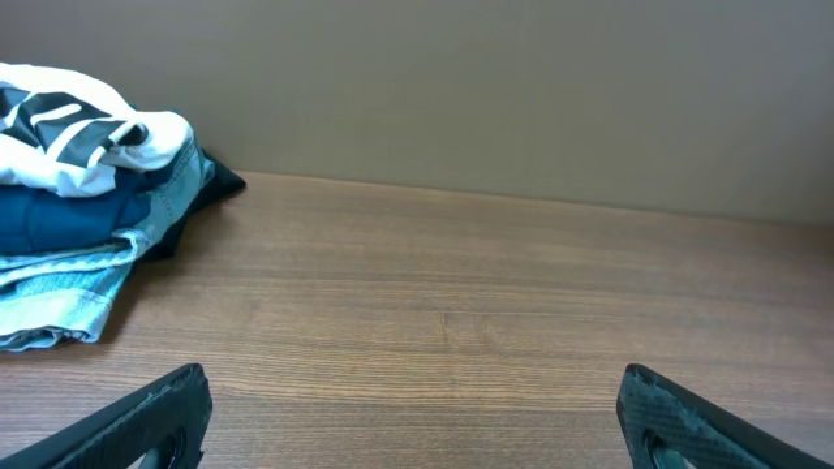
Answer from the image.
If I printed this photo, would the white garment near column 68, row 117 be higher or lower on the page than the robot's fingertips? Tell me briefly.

The white garment near column 68, row 117 is higher in the photo.

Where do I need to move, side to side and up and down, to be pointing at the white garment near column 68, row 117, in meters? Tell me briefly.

Move the gripper 0.279 m left and 0.010 m up.

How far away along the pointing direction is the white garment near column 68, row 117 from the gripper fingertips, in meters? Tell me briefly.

0.270 m.

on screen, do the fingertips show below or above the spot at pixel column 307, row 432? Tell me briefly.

In the picture, the fingertips are above the spot at pixel column 307, row 432.

